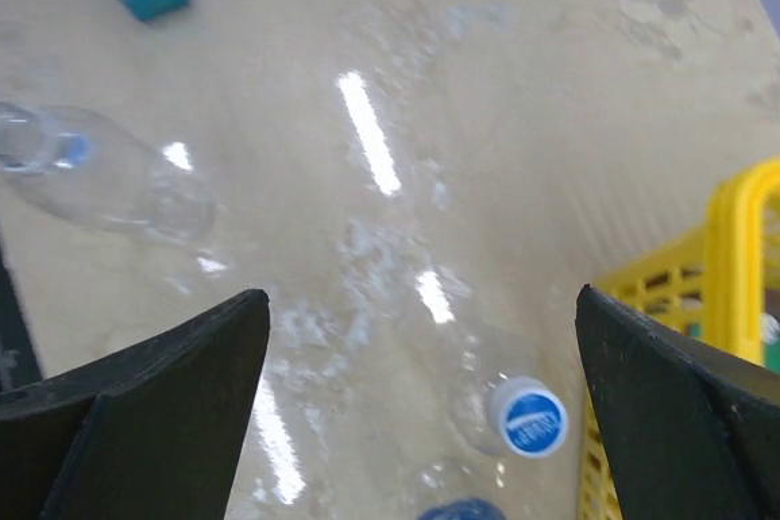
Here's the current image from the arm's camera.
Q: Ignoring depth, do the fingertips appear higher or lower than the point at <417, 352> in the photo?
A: higher
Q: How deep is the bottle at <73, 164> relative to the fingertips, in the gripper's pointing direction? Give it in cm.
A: 11.9 centimetres
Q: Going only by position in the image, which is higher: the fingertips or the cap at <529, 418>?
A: the fingertips
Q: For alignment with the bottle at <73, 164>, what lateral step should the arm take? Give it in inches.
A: 7.1 inches left
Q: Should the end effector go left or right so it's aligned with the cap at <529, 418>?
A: right
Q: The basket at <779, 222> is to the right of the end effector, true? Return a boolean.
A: true
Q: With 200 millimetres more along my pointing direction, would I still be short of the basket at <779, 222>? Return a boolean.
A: false
